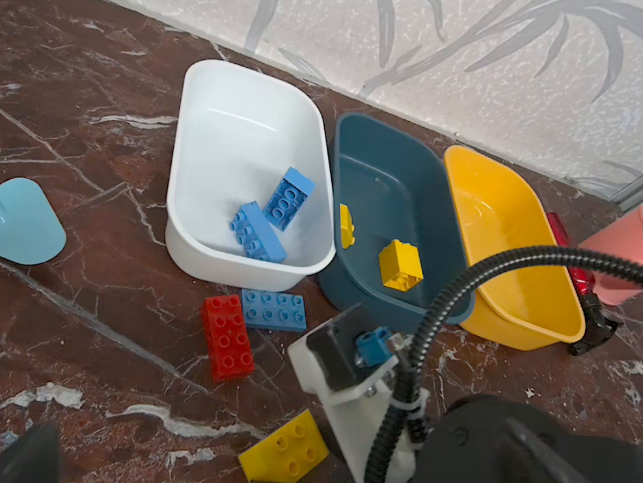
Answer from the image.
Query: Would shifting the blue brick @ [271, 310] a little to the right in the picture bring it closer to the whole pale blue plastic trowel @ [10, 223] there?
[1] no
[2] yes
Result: [1]
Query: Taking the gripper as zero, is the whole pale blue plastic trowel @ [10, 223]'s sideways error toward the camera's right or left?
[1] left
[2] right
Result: [1]
